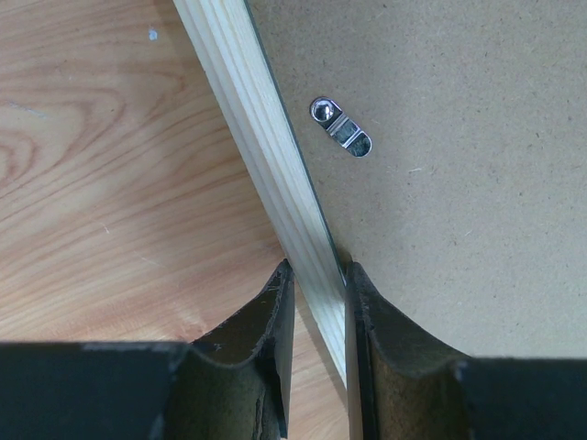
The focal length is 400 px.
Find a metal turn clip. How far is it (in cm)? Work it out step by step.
Pixel: (341, 126)
Edge pixels: (315, 101), (367, 154)
Apparent span = sqrt((367 - 315)^2 + (154 - 101)^2) = 74 px
Actual span: about 2.5 cm
Depth = focal length * actual span / apparent span = 400 * 2.5 / 74 = 13.5 cm
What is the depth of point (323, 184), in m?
0.138
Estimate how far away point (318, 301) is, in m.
0.150
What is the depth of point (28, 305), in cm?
14.0
